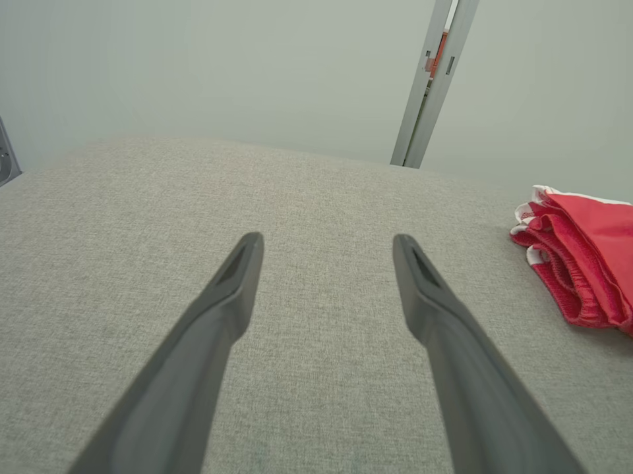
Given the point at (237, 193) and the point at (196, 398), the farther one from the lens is the point at (237, 193).
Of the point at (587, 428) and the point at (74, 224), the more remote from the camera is the point at (74, 224).
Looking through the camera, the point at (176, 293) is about nine inches away.
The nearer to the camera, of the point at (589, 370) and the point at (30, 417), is the point at (30, 417).
